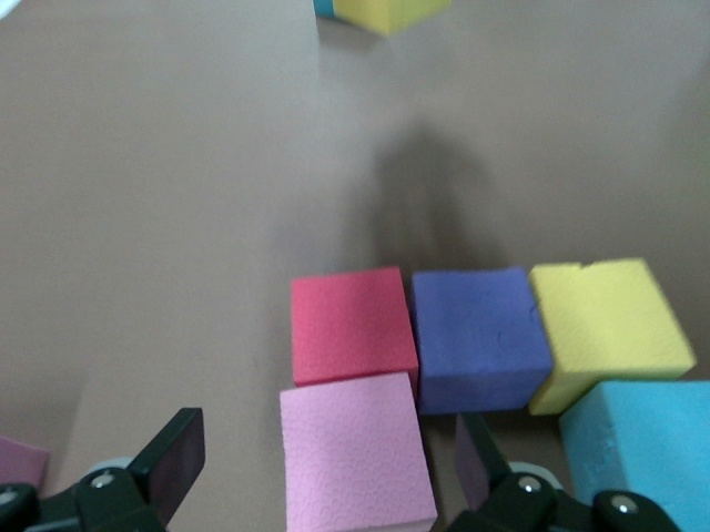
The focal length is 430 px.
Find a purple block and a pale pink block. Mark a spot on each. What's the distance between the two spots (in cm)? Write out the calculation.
Purple block: at (484, 349), depth ≈ 20.4 cm
Pale pink block: at (23, 462), depth ≈ 22.9 cm
Difference in the image plane ≈ 24.8 cm
Depth difference = 22.9 - 20.4 = 2.5 cm
Distance = √(difference in the image plane² + depth difference²) = √(24.8² + 2.5²) = 24.9 cm
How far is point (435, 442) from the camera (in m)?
0.237
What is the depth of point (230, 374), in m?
0.270
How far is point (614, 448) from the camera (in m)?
0.178
